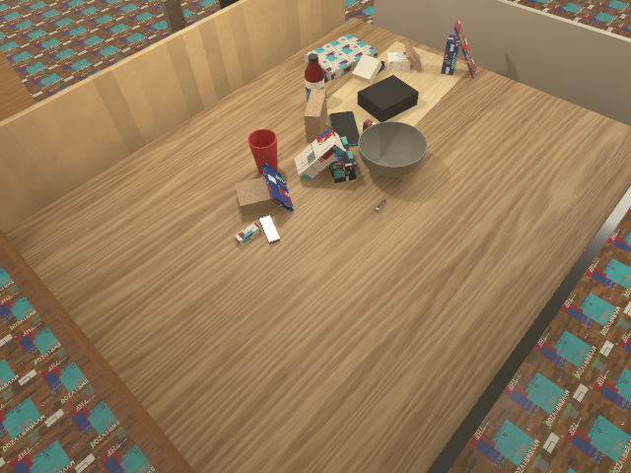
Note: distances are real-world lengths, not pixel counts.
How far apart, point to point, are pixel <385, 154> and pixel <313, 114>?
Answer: approximately 9.4 inches
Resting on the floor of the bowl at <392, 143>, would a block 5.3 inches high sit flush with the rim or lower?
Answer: nope
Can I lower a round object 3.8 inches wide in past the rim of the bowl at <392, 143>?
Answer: yep
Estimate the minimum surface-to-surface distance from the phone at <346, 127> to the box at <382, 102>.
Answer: approximately 1.6 inches
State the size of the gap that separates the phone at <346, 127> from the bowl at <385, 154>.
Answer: approximately 2.1 inches
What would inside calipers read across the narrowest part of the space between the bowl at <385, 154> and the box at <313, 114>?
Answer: approximately 5.3 inches
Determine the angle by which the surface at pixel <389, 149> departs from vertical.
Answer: approximately 50°
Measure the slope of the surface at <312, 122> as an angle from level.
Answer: approximately 90°
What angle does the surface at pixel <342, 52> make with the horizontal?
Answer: approximately 0°
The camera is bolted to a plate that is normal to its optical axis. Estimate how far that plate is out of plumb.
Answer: approximately 52°
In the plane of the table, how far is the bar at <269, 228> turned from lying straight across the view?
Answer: approximately 68°
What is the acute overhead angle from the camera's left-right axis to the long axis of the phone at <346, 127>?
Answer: approximately 84°
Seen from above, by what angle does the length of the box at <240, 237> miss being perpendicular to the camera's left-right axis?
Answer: approximately 53°
